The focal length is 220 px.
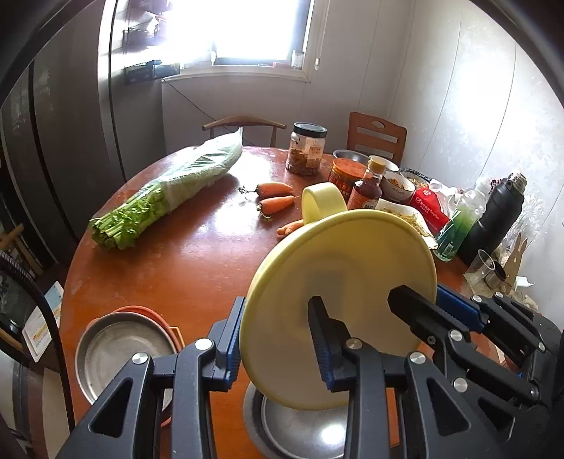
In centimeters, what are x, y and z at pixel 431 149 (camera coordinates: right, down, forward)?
(85.2, -54.5, 89.9)

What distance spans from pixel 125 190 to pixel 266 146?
1032 millimetres

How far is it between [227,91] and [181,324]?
1.303 m

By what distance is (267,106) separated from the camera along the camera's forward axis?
1.135 metres

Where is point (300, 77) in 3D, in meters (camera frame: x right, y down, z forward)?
(0.125, -1.020, 1.011)

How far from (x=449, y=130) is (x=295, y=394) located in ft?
4.198

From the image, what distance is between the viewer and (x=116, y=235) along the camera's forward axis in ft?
0.945

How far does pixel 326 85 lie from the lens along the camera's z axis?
3.457ft

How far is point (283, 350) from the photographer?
0.349 ft

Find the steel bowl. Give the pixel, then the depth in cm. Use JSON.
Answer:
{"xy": [296, 431], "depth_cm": 17.6}

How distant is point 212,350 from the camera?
74 millimetres

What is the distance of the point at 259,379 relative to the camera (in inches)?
3.44

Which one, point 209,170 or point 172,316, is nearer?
point 172,316

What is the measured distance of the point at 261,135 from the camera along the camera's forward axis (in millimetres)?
1234

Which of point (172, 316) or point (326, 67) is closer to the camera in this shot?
point (172, 316)

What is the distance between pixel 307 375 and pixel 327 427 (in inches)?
6.07

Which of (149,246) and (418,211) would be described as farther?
(418,211)

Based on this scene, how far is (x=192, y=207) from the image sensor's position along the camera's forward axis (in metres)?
0.425
